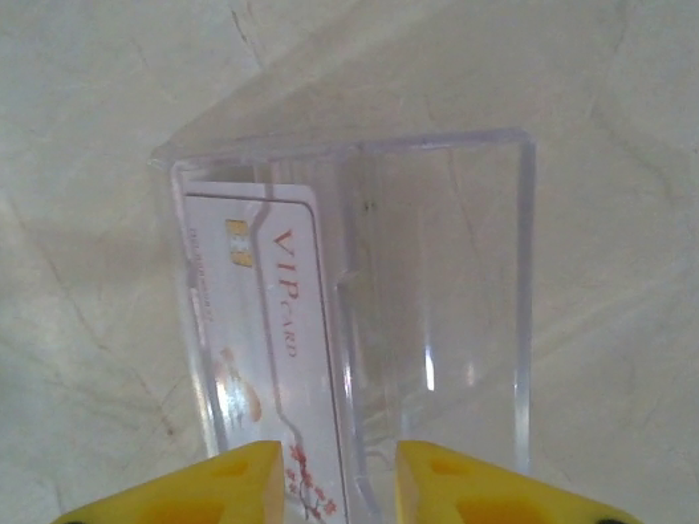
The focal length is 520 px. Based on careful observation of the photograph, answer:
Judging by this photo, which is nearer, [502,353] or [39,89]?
[39,89]

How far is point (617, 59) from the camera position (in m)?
0.149

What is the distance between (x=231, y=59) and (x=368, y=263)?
69mm

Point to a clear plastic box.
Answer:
[496, 284]

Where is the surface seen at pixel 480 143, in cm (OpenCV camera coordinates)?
(3.8, -3.4, 15.2)

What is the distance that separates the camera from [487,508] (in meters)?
0.070

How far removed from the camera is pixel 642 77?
15.1 centimetres

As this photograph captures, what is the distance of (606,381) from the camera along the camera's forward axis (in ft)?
0.577

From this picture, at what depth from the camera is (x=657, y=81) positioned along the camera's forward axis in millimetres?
151

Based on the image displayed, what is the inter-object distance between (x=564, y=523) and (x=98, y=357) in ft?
0.468

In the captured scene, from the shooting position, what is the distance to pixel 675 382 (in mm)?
178

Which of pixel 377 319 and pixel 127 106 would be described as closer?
pixel 127 106

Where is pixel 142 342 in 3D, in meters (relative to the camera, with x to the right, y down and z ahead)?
(-0.065, 0.025, 0.159)

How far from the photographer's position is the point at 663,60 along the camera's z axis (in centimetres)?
15.0

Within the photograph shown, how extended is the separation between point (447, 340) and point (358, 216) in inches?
1.96

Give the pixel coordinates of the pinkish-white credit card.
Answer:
(264, 337)

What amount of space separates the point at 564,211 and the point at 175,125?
116 mm

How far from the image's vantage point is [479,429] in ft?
0.581

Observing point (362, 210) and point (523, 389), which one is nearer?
point (362, 210)
